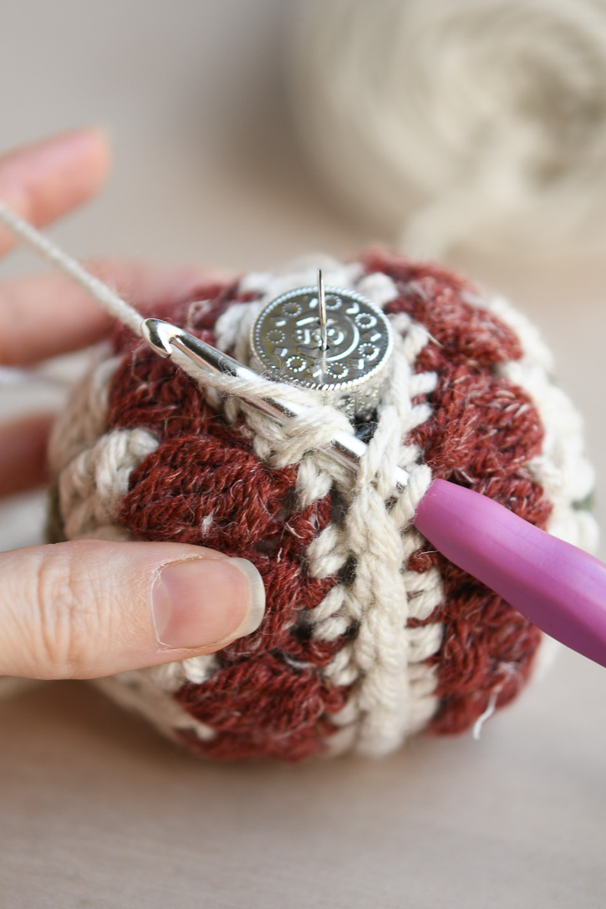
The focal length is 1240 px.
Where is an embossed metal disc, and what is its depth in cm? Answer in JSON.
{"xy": [344, 351], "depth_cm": 18.3}
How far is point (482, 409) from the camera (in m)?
0.184
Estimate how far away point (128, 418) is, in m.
0.187
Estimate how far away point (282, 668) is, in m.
0.184
